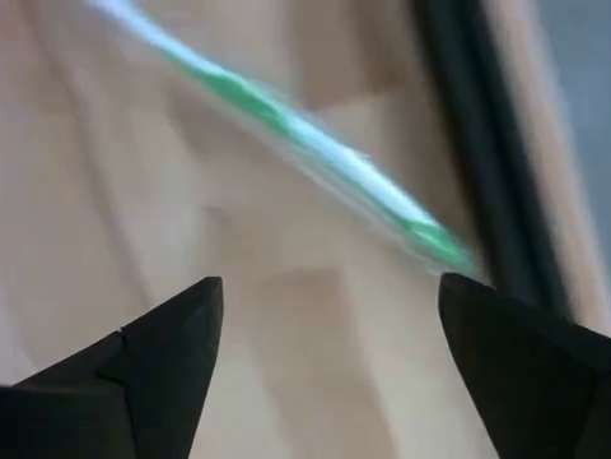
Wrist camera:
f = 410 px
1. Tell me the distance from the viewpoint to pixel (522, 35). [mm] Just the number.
148
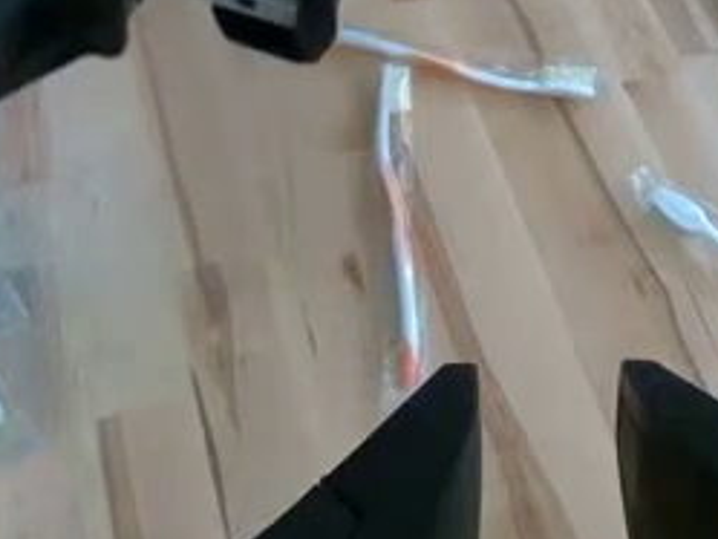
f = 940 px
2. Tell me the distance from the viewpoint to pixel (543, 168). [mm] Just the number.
495
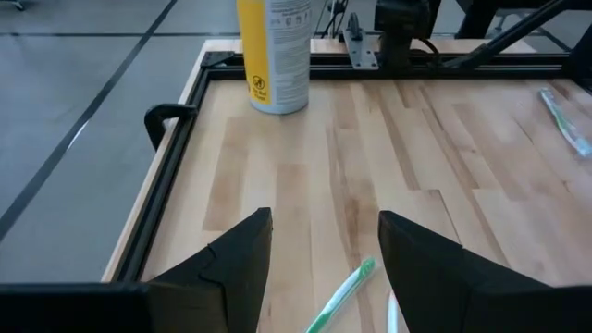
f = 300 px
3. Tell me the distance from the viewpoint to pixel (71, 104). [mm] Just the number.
2003
